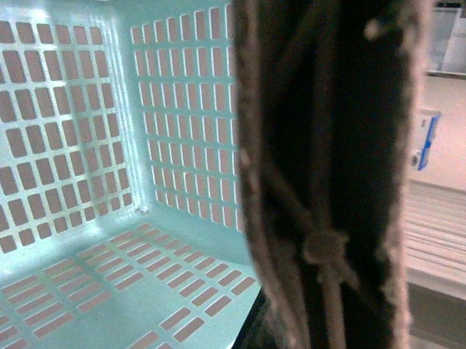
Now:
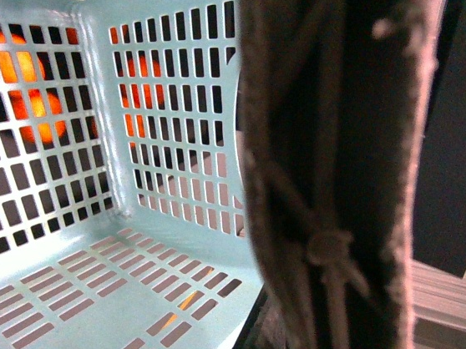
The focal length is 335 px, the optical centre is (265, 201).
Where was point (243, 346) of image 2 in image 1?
on the gripper
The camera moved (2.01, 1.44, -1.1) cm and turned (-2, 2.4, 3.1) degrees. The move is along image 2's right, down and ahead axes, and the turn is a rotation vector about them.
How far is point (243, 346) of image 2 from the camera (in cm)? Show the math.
In image 1: it moves with the camera, so can't triangulate
Estimated depth ≈ 7.5 cm
